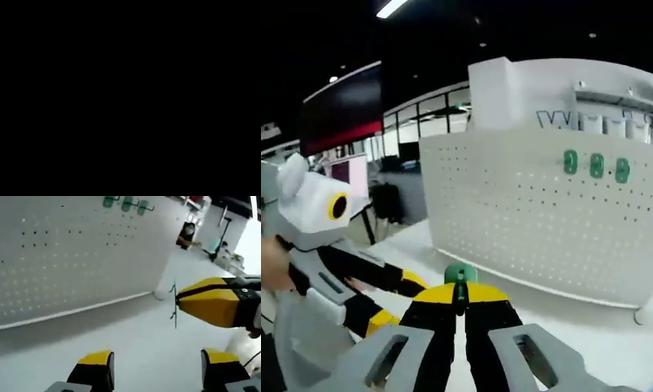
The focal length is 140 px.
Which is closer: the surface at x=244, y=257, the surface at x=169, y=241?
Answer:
surface at x=169, y=241
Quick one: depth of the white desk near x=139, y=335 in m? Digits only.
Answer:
0.401
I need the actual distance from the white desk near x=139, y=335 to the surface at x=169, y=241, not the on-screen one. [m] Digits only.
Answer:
0.342
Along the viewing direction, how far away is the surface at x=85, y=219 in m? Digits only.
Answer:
0.268
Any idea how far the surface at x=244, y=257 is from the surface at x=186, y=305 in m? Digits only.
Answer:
5.459
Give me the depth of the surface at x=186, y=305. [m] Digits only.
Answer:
0.105
